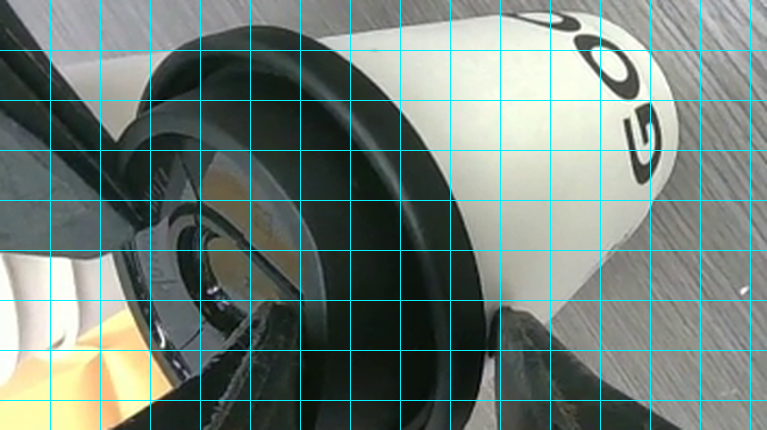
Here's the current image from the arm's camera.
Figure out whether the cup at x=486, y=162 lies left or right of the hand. right
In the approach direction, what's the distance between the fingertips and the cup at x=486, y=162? 0.8 in
